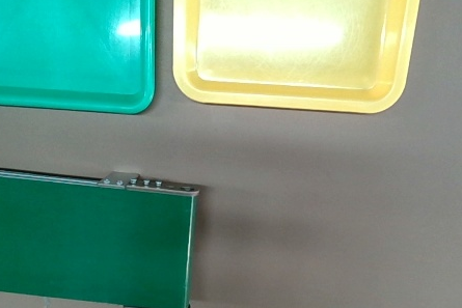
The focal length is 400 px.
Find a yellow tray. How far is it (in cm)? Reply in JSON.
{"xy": [308, 30], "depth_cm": 46.3}
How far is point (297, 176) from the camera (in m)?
0.512
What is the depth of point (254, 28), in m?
0.464
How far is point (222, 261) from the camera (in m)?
0.549
